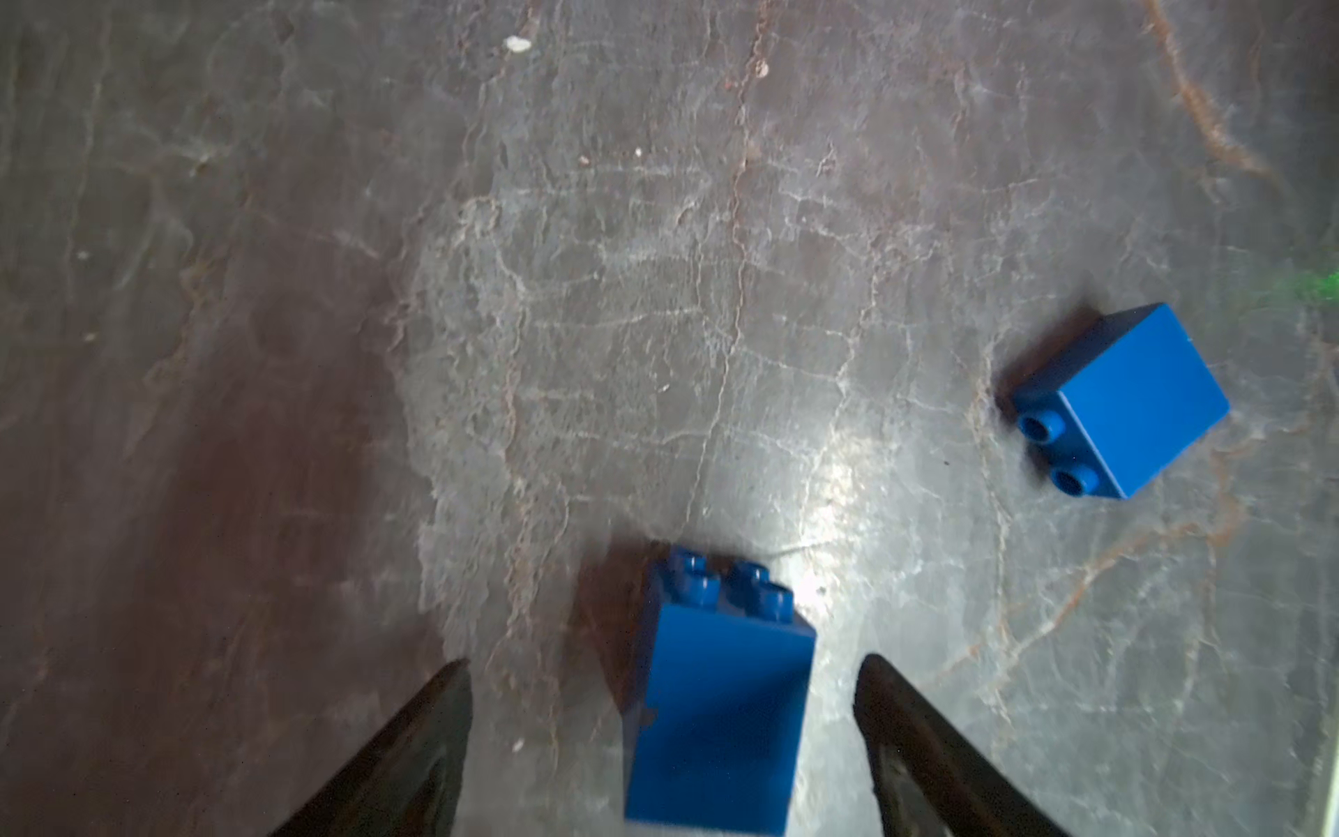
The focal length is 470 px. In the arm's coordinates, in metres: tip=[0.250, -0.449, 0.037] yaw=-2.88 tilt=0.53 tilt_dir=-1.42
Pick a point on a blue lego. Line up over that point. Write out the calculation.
Blue lego: pixel (717, 710)
Where the gripper would land: (660, 688)
Gap right in the image ≈ 0.010 m
Gap up in the image ≈ -0.002 m
Image right, in the arm's axes = (cos(yaw), sin(yaw)) = (cos(-2.88), sin(-2.88)) = (-0.966, -0.259)
Image up, in the arm's axes = (-sin(yaw), cos(yaw)) = (0.259, -0.966)
Move = gap right · image right + gap up · image up = 0.010 · (-0.966, -0.259) + (-0.002) · (0.259, -0.966) = (-0.010, -0.001) m
Target = tip + move = (0.250, -0.449) + (-0.010, -0.001) = (0.240, -0.450) m
Distance to move = √((-0.010)² + (-0.001)²) = 0.010 m
Lined up before the move (within 0.02 m)? 0.010 < 0.02, so yes
